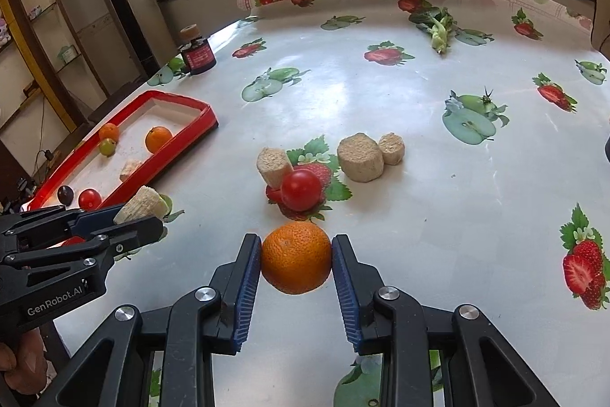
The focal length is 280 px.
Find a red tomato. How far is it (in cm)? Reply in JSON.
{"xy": [300, 188], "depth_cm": 20.2}
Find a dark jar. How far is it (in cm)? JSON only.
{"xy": [196, 52], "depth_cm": 44.8}
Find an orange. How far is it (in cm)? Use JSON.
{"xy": [295, 259], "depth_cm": 11.0}
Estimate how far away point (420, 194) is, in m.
0.202
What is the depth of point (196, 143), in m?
0.314
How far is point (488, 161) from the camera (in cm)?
20.4
